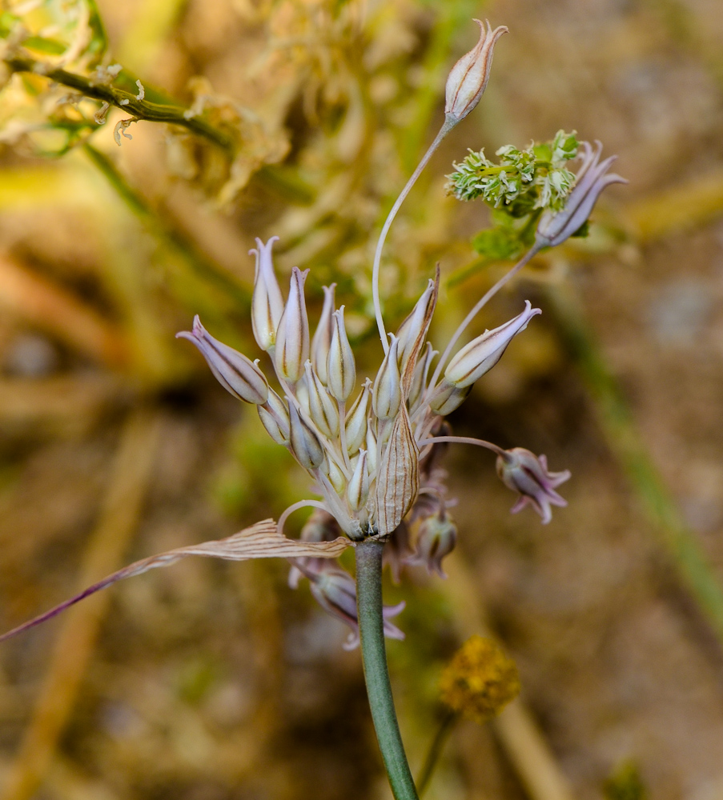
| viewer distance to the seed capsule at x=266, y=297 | 93 mm |
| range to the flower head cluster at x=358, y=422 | 92 mm |
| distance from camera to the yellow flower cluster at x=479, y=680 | 100 mm |
